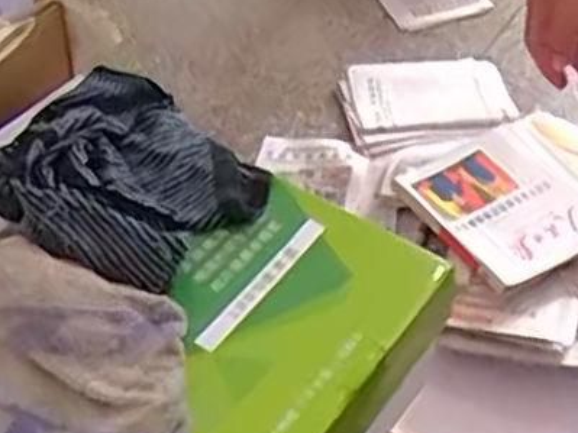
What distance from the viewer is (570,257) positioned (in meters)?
1.34

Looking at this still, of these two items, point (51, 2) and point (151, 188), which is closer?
point (151, 188)

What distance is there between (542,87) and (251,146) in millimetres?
551

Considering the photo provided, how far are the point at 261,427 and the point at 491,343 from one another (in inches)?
26.29

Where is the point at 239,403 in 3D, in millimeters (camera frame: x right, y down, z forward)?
(-36, 136, 720)

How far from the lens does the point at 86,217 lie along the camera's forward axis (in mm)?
777

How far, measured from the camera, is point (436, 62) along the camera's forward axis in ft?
6.12

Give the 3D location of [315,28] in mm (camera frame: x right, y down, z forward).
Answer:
(54, -394, 2002)

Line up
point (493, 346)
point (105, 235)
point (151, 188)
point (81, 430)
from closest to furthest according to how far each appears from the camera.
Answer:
1. point (81, 430)
2. point (105, 235)
3. point (151, 188)
4. point (493, 346)

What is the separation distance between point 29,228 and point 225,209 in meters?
0.17

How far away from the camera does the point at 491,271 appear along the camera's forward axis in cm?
134.5

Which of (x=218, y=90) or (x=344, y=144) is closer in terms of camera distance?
(x=344, y=144)

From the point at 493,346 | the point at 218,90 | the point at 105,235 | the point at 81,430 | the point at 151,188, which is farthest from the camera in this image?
the point at 218,90

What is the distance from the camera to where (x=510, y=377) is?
129.2cm

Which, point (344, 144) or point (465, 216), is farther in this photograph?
point (344, 144)

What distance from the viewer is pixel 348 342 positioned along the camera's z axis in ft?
2.47

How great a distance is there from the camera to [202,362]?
2.484 feet

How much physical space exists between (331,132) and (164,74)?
39.5 centimetres

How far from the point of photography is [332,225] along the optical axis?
840mm

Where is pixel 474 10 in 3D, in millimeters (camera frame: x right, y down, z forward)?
(386, -428, 1994)

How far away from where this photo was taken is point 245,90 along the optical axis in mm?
1836

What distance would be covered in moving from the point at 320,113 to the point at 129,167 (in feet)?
3.01

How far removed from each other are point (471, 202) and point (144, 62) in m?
0.78
